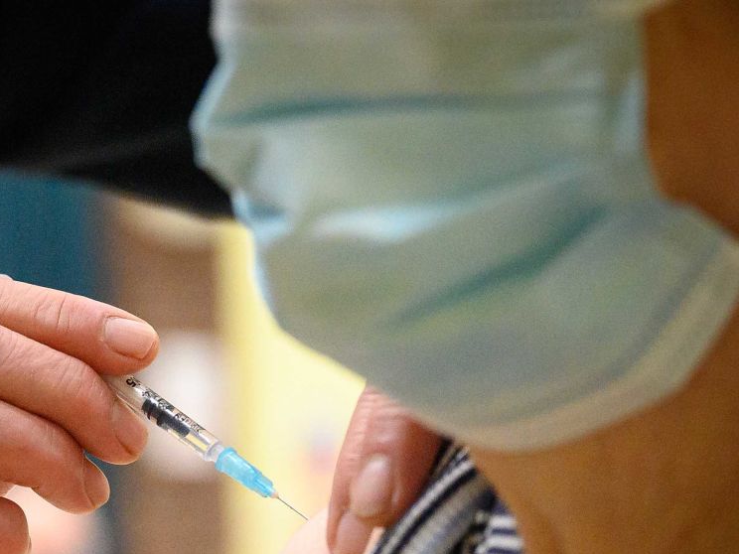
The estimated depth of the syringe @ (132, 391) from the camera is 53.8 centimetres.
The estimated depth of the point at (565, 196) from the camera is 41.2 centimetres.
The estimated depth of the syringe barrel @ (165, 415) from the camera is 54.1 centimetres.
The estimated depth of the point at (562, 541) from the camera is 45.8 centimetres.
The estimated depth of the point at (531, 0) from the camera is 40.4 centimetres.
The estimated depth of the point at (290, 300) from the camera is 42.9 centimetres.
